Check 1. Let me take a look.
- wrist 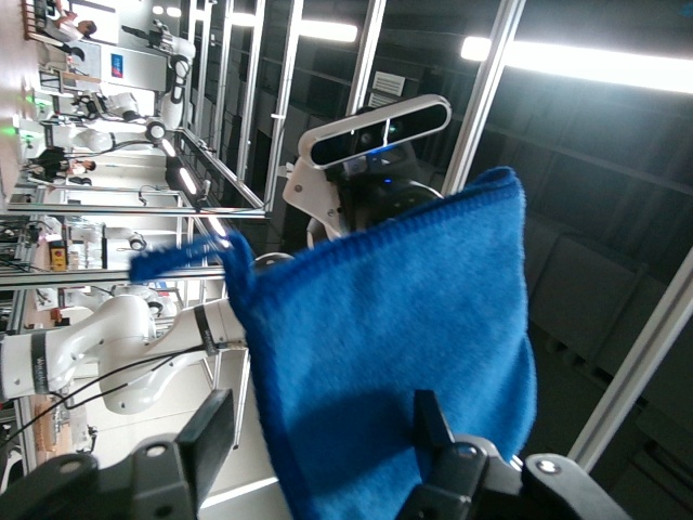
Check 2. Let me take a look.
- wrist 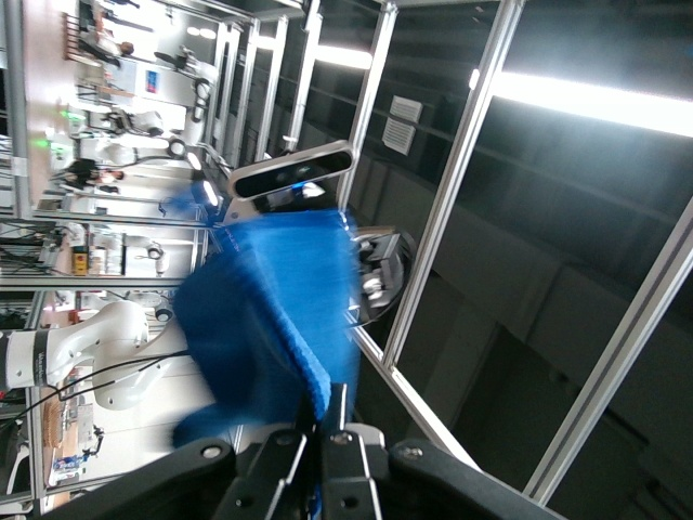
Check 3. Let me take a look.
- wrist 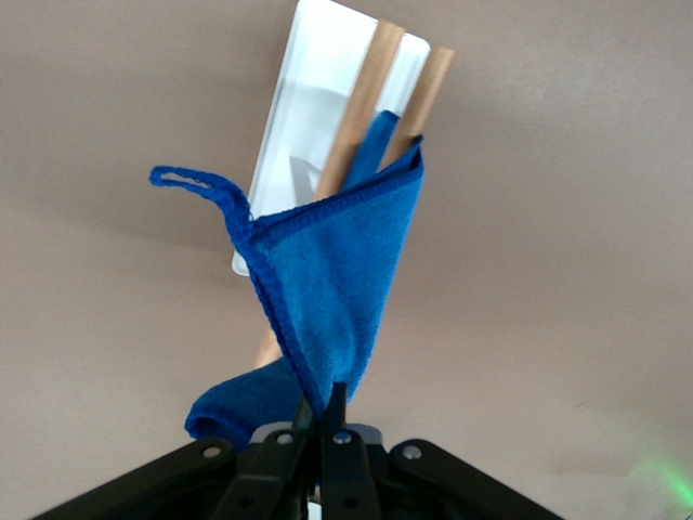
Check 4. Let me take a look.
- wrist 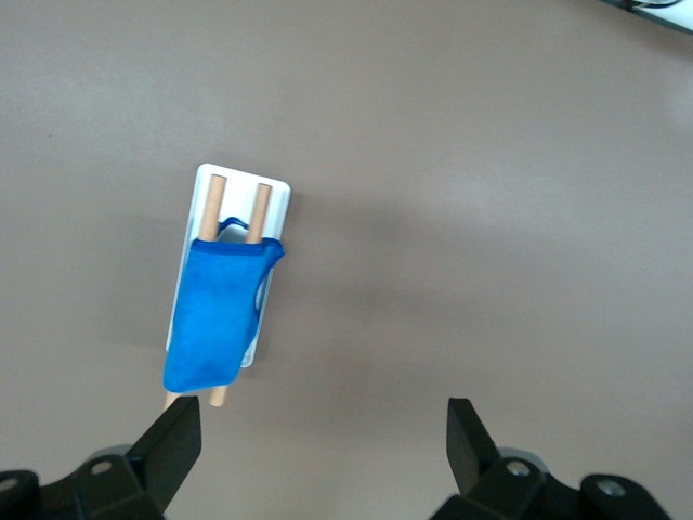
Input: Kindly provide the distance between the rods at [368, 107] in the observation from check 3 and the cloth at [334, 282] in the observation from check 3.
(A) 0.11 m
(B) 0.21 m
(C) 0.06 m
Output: (A)
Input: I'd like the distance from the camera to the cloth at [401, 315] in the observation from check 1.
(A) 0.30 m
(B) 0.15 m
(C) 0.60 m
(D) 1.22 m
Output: (B)
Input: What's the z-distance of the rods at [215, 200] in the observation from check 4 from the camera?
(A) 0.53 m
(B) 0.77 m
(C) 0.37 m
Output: (C)
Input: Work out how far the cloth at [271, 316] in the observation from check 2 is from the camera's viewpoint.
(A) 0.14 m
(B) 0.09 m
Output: (A)
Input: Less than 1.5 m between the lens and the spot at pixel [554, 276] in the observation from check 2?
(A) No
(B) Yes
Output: (A)
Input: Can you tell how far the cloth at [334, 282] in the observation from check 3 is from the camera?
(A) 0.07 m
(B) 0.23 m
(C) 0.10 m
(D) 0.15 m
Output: (D)
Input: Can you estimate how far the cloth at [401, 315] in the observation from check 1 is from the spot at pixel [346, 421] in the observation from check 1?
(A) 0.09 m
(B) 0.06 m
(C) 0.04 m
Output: (C)
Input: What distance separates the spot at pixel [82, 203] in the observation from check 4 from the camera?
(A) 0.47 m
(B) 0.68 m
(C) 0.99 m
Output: (A)
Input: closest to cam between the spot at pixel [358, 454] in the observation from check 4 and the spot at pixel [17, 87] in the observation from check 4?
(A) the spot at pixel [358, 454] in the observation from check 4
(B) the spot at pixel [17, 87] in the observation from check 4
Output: (B)
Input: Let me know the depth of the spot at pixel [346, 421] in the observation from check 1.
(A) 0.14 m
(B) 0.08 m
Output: (A)
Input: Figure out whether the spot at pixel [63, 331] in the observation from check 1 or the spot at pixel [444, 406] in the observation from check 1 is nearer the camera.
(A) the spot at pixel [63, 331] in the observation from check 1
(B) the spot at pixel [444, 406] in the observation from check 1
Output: (B)
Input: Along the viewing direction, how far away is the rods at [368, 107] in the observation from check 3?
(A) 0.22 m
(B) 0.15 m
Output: (A)
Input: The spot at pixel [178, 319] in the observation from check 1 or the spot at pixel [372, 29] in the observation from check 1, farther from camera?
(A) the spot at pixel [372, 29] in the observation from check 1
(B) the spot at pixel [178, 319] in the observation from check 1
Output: (A)
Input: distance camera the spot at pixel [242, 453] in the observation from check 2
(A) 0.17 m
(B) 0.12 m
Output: (B)
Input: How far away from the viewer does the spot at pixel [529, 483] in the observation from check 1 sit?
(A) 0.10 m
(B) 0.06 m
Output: (A)
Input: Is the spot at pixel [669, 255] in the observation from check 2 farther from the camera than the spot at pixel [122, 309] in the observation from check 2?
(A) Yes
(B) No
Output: (B)
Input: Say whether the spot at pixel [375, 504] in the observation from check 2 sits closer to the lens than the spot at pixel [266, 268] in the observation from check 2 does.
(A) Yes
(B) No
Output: (A)
